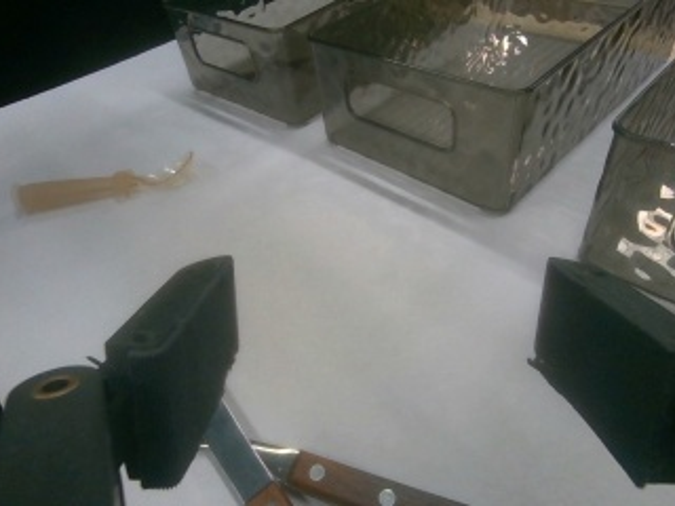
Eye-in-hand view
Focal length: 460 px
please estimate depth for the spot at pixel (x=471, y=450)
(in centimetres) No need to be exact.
18 centimetres.
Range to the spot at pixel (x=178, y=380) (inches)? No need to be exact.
3 inches.
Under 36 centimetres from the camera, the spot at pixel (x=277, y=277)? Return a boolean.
True
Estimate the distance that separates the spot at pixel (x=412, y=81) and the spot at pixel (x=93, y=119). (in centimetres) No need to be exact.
32 centimetres.
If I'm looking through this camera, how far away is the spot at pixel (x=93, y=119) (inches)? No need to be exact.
17 inches.
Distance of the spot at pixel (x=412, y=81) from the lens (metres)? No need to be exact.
0.25 metres.
